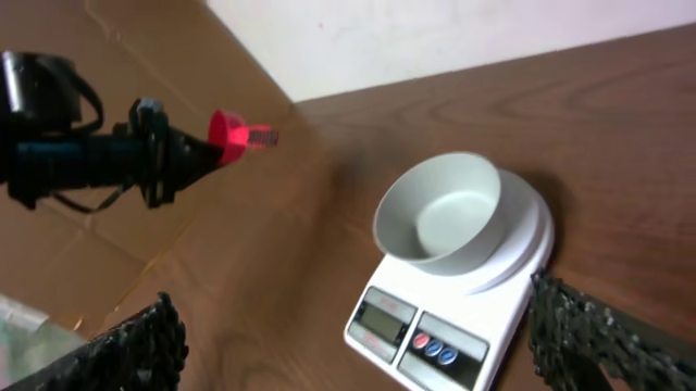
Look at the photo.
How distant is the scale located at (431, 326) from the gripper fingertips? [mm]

236 mm.

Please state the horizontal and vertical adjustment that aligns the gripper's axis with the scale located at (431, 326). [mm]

Right: 74 mm, down: 159 mm.

